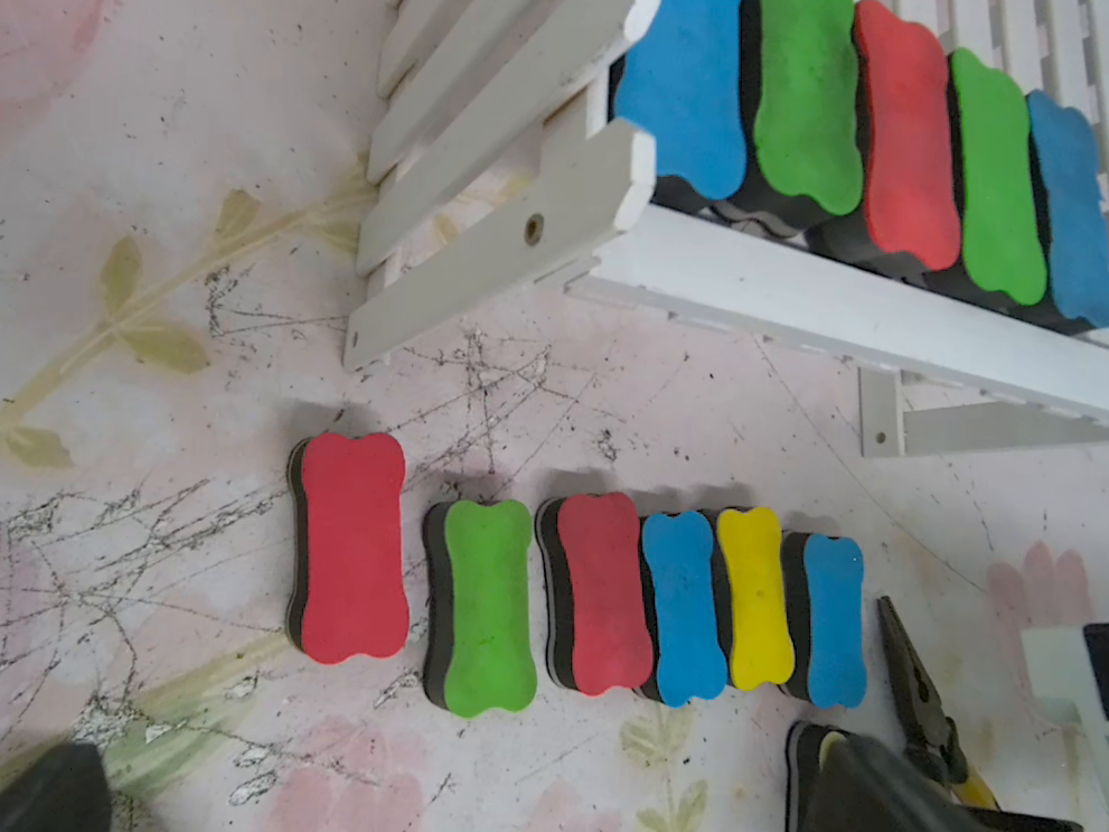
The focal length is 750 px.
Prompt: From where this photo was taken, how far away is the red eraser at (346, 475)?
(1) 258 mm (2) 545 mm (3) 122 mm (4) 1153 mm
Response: (1)

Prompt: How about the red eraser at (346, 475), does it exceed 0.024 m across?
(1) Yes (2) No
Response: (1)

